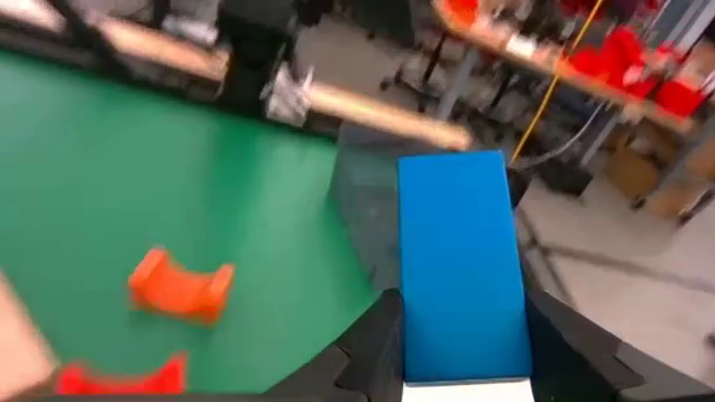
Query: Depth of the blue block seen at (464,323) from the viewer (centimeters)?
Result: Around 10.4 cm.
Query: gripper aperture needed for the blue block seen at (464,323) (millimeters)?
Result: Around 30 mm.
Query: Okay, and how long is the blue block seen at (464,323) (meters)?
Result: Around 0.060 m.
